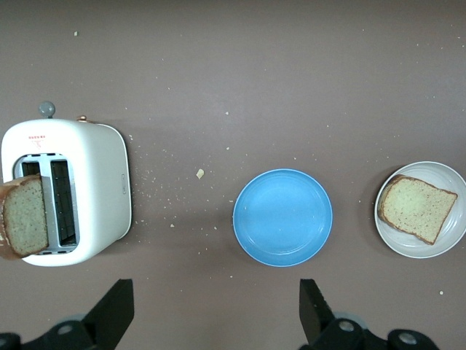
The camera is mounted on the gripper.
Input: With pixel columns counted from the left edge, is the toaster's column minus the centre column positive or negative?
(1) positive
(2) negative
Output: (2)
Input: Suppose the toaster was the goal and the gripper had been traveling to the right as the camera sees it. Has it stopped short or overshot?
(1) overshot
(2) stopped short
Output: (1)
